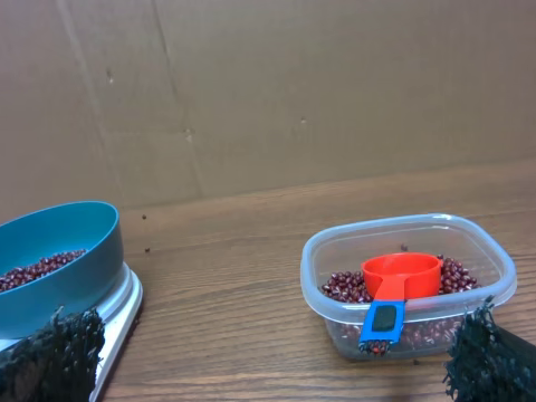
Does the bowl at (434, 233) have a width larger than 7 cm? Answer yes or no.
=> Yes
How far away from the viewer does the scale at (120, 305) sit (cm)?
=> Approx. 36.1 cm
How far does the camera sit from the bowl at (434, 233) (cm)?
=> Approx. 33.8 cm
